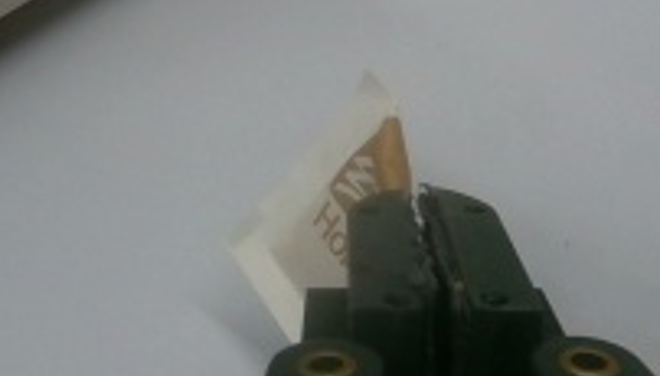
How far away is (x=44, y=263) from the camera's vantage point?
0.181 metres

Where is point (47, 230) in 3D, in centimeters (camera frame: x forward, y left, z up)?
(18.8, 7.4, -1.1)

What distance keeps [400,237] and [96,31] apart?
183 millimetres

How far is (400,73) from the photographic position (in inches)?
8.70

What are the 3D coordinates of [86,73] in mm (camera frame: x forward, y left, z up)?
(230, 78, 37)

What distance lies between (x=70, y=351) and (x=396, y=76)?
0.398ft

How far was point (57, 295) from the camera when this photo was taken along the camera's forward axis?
0.174 meters

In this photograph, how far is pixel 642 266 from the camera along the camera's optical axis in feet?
0.554

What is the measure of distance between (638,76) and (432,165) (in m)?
0.074

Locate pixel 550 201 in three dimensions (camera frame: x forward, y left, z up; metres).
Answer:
(0.184, -0.058, -0.003)

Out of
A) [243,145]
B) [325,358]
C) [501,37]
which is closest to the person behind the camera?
[325,358]

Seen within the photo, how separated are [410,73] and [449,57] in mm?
15

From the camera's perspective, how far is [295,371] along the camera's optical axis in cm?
7.1

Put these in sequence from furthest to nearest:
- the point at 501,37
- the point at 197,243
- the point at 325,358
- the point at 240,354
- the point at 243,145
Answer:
1. the point at 501,37
2. the point at 243,145
3. the point at 197,243
4. the point at 240,354
5. the point at 325,358

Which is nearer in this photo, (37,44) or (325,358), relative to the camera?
(325,358)

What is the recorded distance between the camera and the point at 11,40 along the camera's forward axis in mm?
243

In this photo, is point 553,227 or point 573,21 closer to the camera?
point 553,227

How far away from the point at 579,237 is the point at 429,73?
7.2 centimetres

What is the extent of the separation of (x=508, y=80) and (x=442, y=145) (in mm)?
35

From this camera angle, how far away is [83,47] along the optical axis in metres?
0.239

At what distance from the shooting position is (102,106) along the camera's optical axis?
0.219 meters

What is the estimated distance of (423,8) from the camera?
0.796ft

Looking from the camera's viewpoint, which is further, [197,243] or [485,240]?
[197,243]
